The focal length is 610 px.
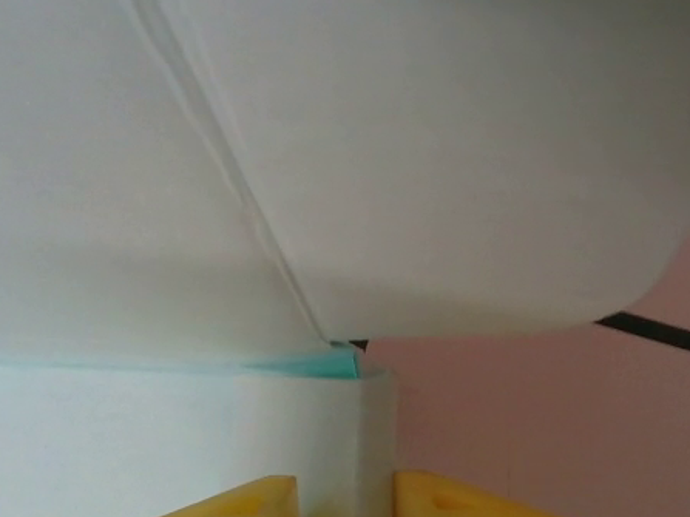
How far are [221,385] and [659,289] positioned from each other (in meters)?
0.093

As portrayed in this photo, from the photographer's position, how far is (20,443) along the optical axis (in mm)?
141

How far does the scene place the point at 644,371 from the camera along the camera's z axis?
12.2 centimetres

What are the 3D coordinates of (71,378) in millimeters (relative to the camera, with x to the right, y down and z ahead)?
(-64, 28, 140)

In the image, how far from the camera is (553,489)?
12.1 centimetres

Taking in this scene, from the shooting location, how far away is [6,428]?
14.2cm

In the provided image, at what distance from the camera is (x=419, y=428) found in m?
0.128

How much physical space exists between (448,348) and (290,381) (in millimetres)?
34

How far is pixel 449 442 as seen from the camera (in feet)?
0.414

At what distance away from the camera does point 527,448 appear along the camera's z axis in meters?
0.123

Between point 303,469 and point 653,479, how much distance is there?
69 millimetres

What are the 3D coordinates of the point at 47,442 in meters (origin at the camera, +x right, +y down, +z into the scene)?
(-0.070, 0.043, 0.139)

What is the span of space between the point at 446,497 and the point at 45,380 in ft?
0.342

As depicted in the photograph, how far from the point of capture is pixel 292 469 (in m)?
0.118

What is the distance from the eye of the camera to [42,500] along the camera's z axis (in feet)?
0.450

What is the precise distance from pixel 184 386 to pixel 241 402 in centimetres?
1.5

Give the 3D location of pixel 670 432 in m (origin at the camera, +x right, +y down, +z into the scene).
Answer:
(0.064, 0.034, 0.119)
